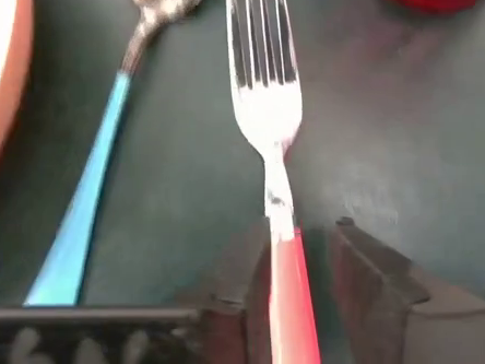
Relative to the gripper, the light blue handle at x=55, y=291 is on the left.
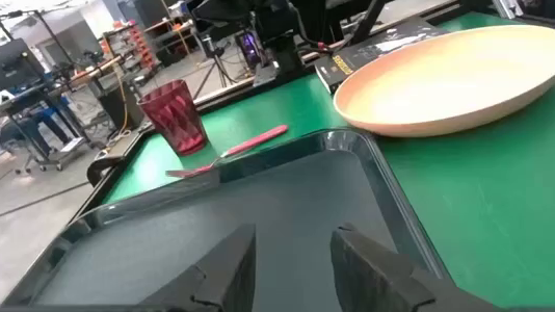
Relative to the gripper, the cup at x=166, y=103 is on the left.
